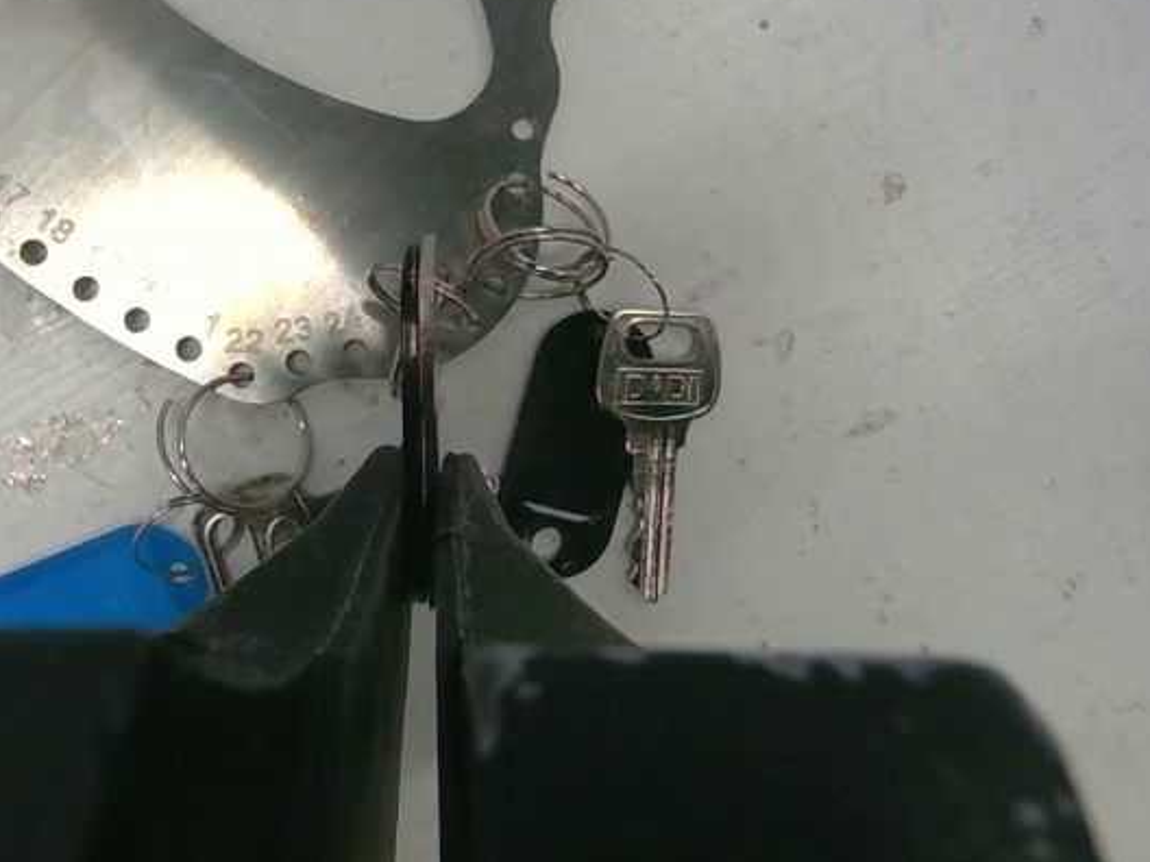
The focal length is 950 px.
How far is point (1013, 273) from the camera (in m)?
0.180
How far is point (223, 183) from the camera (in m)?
0.159
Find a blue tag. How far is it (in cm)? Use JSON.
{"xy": [83, 588], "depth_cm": 15.5}
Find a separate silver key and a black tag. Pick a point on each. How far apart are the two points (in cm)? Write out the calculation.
Separate silver key: at (661, 388), depth: about 16.5 cm
Black tag: at (565, 475), depth: about 16.6 cm
Gap in the image plane: about 2.3 cm
Depth gap = 16.6 - 16.5 = 0.1 cm
Straight-line distance = sqrt(gap in the image plane^2 + depth gap^2) = sqrt(2.3^2 + 0.1^2) = 2.3 cm
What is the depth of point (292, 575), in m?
0.092
